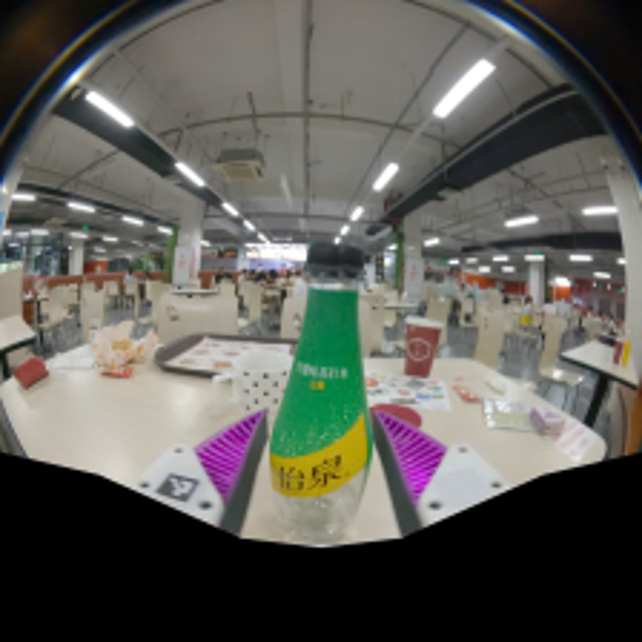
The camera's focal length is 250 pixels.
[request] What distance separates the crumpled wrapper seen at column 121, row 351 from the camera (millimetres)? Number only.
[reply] 399
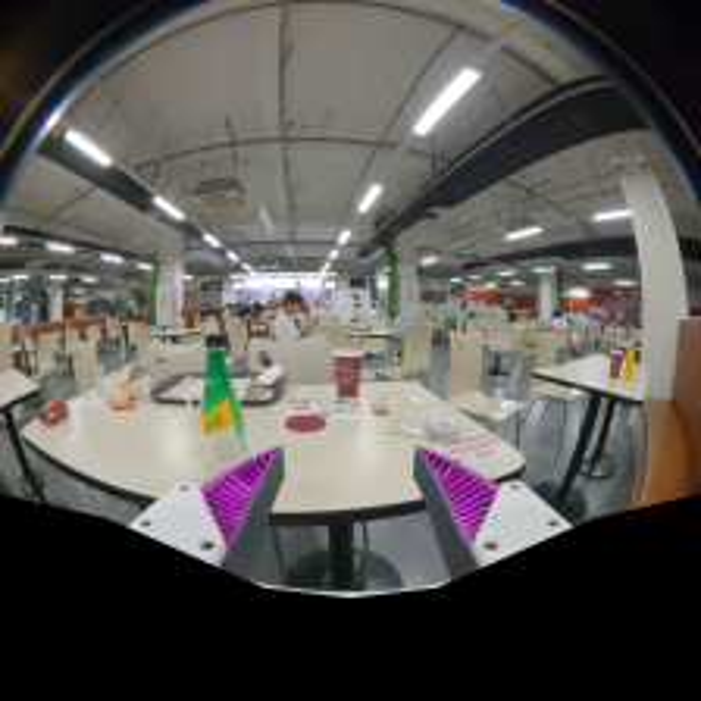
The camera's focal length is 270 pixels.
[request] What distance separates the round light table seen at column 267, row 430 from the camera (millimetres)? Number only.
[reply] 533
